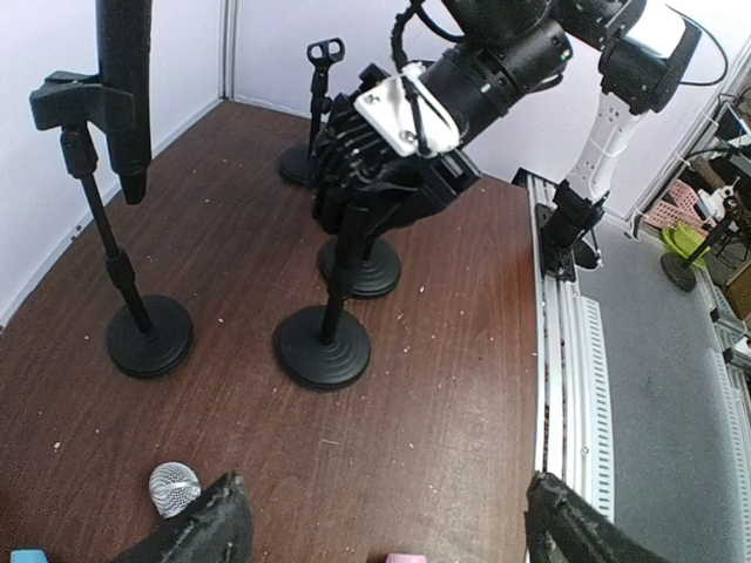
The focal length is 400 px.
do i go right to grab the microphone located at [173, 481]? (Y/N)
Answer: N.
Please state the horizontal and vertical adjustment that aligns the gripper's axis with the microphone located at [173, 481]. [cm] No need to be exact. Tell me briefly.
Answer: Go 19 cm left and 18 cm down.
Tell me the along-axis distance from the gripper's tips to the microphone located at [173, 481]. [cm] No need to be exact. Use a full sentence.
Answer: Along the gripper's pointing direction, the microphone located at [173, 481] lies ahead of the fingertips by 13 cm.
